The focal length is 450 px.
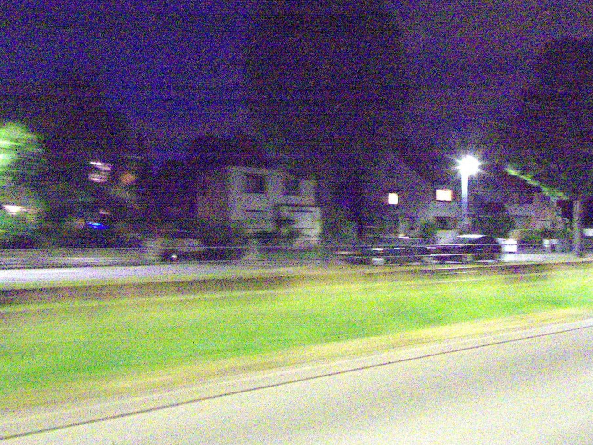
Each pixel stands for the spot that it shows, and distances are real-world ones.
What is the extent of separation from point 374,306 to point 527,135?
26.6 metres

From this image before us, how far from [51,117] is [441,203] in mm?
36134

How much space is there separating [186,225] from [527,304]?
2643cm

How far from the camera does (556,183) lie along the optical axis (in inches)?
1099

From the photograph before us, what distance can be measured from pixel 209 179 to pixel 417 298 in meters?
31.3

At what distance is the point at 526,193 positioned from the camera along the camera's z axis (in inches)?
2024

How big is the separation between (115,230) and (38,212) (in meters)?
3.20

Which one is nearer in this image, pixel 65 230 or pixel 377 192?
pixel 65 230

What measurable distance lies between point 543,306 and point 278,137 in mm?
10607

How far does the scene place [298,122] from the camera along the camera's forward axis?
17.0 metres

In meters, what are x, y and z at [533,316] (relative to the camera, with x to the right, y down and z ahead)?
(3.74, 1.43, 7.29)

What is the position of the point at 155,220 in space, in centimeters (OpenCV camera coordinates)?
(-1194, -15, 3742)

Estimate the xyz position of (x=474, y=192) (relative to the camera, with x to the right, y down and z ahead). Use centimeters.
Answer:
(1962, -325, 5078)

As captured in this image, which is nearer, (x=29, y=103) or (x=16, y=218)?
(x=16, y=218)

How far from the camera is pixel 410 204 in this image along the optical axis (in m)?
45.5

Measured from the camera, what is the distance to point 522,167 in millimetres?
30297

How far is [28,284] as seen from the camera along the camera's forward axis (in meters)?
11.2

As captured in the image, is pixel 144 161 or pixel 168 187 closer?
pixel 144 161

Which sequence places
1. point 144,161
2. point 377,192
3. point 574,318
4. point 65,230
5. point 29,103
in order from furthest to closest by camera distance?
point 144,161 → point 377,192 → point 29,103 → point 65,230 → point 574,318

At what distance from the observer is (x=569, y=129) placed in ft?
86.6

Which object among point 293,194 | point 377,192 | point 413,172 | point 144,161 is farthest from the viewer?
point 144,161

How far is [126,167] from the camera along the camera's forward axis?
24.4m

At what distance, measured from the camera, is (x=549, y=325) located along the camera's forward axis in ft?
22.9
